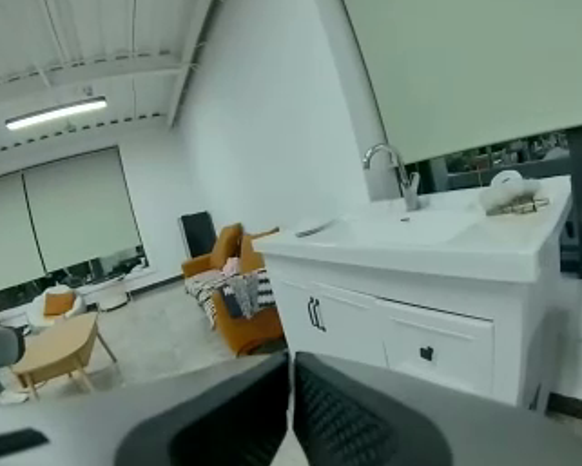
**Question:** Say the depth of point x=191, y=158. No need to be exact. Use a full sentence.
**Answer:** Along the camera's viewing axis, point x=191, y=158 is 13 ft out.

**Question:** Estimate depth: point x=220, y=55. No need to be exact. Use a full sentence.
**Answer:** The image puts point x=220, y=55 at a depth of 7 ft.

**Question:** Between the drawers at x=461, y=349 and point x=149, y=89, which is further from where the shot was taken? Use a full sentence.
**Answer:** Of point x=149, y=89 and the drawers at x=461, y=349, the camera is farther from point x=149, y=89.

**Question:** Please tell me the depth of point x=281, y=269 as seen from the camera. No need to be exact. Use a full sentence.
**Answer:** The camera sees point x=281, y=269 at a depth of 4 ft.

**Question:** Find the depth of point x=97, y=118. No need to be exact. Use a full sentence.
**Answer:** The image puts point x=97, y=118 at a depth of 12 ft.

